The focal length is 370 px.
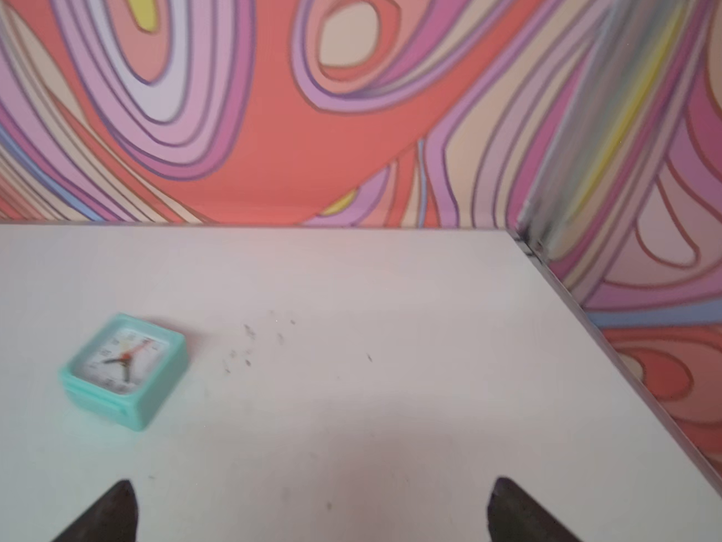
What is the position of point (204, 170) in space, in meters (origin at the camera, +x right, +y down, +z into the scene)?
(-0.185, -0.109, 0.415)

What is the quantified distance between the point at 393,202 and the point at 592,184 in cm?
21.5

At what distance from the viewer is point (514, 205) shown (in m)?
0.50

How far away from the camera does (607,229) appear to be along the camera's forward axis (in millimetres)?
438

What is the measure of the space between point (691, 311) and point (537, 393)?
0.524ft

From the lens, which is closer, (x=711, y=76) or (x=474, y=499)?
(x=474, y=499)

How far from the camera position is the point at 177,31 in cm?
34.3

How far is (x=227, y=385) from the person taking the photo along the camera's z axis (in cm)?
26.1

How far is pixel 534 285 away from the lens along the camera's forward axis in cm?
40.8

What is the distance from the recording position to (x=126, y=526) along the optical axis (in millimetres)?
78

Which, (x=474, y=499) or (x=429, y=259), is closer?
(x=474, y=499)

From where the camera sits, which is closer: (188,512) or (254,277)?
(188,512)

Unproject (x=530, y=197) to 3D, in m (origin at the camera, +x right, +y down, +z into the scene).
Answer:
(0.201, -0.083, 0.494)

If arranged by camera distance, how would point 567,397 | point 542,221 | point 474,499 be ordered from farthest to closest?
1. point 542,221
2. point 567,397
3. point 474,499

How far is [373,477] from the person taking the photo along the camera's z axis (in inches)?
9.08

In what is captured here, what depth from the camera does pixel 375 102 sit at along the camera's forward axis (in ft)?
1.34

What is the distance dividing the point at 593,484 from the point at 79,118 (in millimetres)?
536

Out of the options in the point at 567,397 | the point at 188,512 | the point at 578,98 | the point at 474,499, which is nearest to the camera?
the point at 188,512

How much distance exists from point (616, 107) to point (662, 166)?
76 mm

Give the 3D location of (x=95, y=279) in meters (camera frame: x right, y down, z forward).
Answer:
(-0.254, 0.007, 0.322)

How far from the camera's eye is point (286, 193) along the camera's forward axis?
44.8 cm

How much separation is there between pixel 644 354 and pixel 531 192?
0.660 ft

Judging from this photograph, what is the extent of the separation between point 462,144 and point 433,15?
0.13 meters
